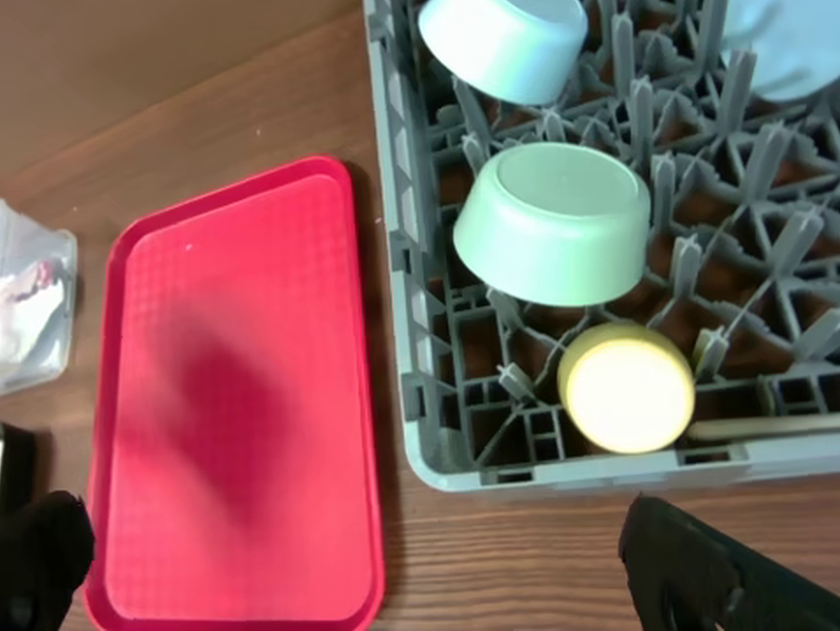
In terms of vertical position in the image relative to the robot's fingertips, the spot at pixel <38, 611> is further down.
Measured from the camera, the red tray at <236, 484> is 48 centimeters away.
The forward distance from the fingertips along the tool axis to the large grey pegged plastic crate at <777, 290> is 25 centimeters.
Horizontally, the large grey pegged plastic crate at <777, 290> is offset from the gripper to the right.
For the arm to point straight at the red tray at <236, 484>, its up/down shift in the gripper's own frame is 26 centimeters down.
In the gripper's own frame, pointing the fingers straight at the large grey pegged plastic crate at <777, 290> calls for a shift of 26 centimeters to the right and 6 centimeters down.
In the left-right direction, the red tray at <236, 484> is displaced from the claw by 10 centimeters to the left.
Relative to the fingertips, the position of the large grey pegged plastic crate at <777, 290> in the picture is higher.
